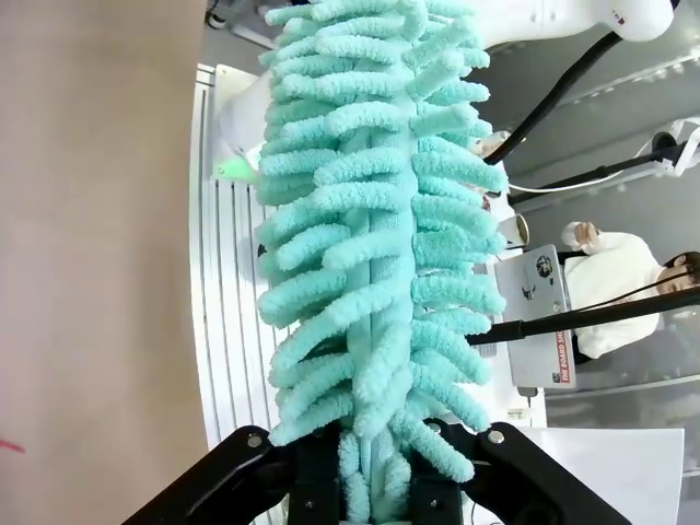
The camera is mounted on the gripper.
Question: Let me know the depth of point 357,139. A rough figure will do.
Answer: 10 centimetres

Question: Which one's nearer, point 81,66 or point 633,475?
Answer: Point 81,66

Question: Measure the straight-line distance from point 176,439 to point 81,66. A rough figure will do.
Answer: 44 centimetres

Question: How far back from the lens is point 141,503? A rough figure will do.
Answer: 31 centimetres

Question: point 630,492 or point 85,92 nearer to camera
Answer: Point 85,92

